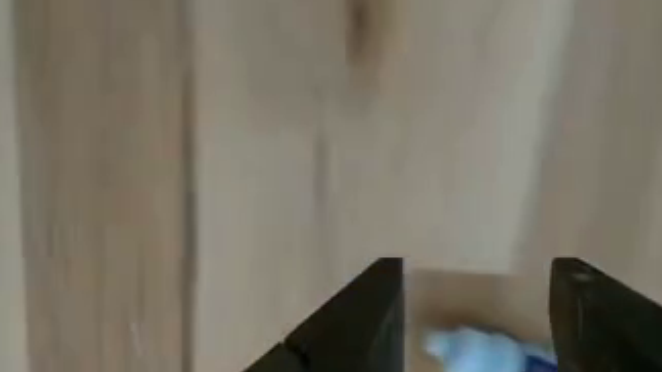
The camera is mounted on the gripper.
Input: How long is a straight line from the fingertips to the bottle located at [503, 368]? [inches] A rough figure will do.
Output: about 4 in
